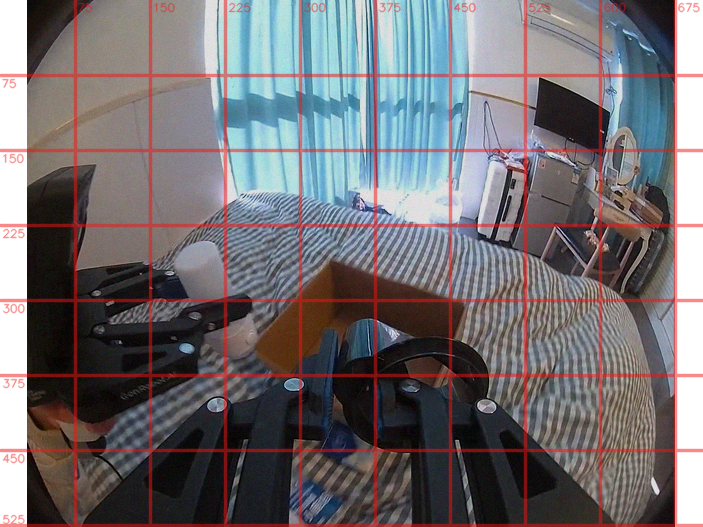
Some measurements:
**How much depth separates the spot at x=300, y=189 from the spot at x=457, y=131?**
329mm

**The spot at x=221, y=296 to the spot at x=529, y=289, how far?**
557mm

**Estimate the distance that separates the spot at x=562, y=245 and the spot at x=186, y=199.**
2740mm

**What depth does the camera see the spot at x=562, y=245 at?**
1714mm

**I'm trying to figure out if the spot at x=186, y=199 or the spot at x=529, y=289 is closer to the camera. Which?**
the spot at x=529, y=289

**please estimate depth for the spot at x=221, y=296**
147mm

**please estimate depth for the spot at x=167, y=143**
603mm

